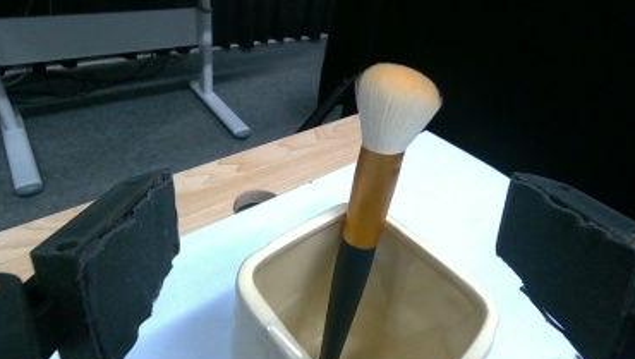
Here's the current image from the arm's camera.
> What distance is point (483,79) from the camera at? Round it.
It's roughly 96 centimeters from the lens.
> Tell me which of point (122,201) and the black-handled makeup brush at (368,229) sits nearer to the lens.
Point (122,201) is in front.
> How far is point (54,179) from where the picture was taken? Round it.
The camera is 118 centimeters from point (54,179).
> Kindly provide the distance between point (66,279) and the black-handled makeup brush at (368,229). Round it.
Looks like 12 centimeters.
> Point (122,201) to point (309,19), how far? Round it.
Roughly 267 centimeters.
